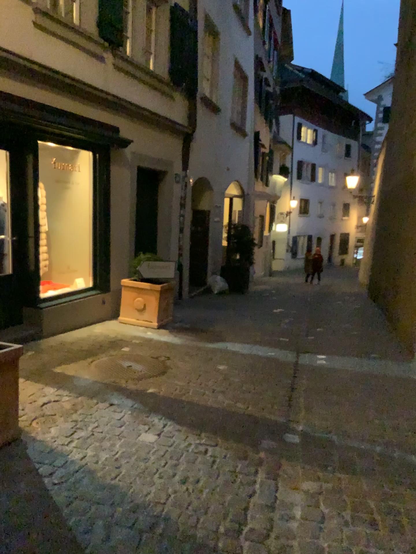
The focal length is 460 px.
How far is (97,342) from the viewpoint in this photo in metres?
4.84

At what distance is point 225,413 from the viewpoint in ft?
10.8

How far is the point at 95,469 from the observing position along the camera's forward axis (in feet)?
7.92

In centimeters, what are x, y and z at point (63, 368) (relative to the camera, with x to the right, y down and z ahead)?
(-123, 83, 396)

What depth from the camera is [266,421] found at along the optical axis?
3184mm

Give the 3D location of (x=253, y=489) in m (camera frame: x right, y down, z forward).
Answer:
(0.24, 1.12, 2.37)

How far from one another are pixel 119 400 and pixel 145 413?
282 mm

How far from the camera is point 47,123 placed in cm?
464

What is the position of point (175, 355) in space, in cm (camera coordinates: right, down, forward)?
(-32, 84, 463)

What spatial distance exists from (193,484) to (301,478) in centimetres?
59

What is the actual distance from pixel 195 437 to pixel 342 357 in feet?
8.19

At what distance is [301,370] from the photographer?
441 cm

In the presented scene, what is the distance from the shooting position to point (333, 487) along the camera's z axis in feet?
7.93

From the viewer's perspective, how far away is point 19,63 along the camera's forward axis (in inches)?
169

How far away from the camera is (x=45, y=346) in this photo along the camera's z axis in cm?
455

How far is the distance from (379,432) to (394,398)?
762 millimetres

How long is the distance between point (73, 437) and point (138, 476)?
560mm

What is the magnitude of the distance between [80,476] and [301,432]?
146 cm
